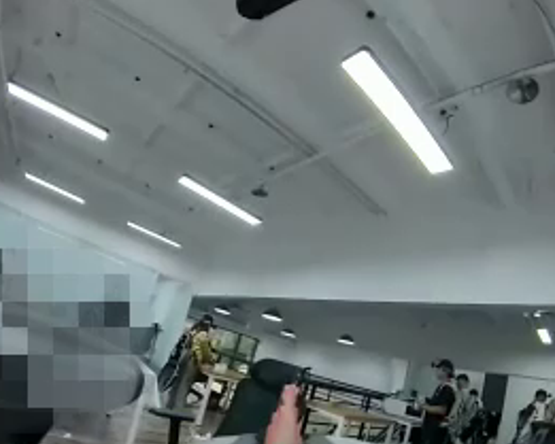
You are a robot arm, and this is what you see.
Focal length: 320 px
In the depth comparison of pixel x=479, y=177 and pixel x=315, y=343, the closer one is pixel x=479, y=177.
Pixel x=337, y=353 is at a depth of 4.99 meters.
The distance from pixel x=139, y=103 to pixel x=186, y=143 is 0.85 meters.
